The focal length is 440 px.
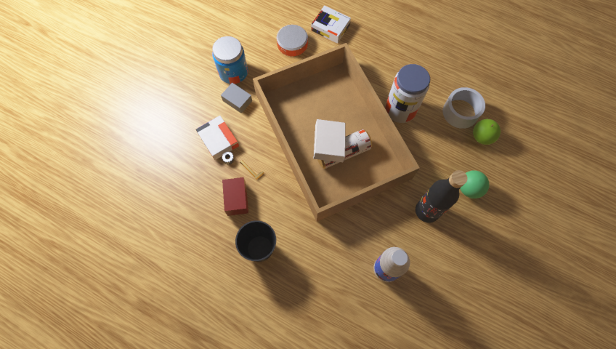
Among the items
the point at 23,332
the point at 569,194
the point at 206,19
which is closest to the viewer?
the point at 23,332

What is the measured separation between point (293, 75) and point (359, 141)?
256 millimetres

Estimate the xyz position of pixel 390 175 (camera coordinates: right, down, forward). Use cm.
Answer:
(20.3, 0.3, 107.5)

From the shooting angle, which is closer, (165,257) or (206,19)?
(165,257)

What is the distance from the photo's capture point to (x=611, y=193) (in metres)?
1.064

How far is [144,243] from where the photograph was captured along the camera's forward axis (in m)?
1.016

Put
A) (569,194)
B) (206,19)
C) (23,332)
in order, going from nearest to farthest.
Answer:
(23,332), (569,194), (206,19)

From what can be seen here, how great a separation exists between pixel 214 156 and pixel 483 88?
728mm

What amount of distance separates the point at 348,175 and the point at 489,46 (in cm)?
55.6

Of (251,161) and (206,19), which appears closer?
(251,161)

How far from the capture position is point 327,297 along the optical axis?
0.976m

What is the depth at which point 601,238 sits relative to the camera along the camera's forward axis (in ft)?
3.366

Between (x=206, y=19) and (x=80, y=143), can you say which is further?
(x=206, y=19)

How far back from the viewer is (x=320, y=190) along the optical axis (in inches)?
41.74

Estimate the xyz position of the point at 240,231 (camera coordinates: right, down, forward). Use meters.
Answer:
(-0.146, 0.123, 0.939)

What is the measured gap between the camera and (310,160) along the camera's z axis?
108.8 centimetres

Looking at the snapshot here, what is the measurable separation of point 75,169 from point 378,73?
0.816 meters

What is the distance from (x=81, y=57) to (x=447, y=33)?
3.325 ft

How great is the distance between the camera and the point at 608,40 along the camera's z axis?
122.2cm

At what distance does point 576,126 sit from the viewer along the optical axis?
1.127 metres

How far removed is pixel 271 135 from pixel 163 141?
0.900 ft

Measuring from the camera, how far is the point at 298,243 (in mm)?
1018

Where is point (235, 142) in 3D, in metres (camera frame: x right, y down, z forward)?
(-0.178, -0.080, 1.076)
